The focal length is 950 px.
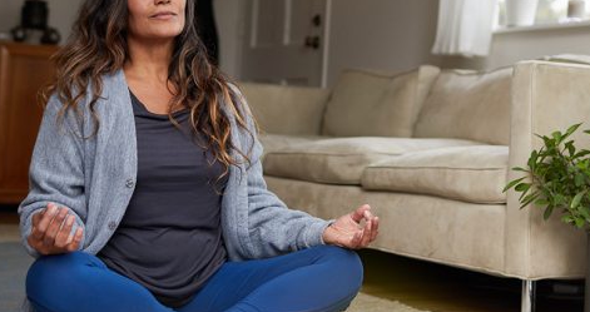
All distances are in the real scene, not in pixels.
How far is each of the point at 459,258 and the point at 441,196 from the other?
0.68 ft

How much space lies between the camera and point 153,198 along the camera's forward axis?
182 cm

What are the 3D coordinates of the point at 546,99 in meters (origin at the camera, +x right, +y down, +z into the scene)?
(0.64, -0.14, 2.40)

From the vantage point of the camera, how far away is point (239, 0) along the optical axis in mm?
6755

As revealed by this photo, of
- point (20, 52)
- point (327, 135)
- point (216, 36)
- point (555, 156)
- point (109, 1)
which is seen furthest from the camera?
point (216, 36)

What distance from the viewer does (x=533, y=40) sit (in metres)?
4.00

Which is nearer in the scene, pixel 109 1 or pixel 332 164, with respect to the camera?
pixel 109 1

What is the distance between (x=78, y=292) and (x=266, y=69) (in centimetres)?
484

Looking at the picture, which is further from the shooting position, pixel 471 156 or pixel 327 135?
pixel 327 135

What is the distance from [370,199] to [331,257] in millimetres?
1234

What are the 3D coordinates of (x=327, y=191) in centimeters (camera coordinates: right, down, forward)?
(11, 12, 327)

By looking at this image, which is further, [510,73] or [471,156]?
[510,73]

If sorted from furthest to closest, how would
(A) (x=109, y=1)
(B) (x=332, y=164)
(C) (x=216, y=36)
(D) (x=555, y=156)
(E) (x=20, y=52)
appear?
1. (C) (x=216, y=36)
2. (E) (x=20, y=52)
3. (B) (x=332, y=164)
4. (D) (x=555, y=156)
5. (A) (x=109, y=1)

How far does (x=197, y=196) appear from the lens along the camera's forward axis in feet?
6.15

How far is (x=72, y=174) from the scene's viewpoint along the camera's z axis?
1769 millimetres

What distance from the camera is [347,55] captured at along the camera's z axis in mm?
5471

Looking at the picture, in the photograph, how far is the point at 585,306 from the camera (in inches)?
88.2

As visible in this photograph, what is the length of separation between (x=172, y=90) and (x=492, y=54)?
2639 millimetres

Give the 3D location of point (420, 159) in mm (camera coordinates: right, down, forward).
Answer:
(374, 11, 2834)

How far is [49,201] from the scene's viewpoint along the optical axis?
1.72 m

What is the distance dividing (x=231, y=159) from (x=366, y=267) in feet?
6.01

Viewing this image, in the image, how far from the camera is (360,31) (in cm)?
536

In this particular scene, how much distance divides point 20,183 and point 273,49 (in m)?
1.91
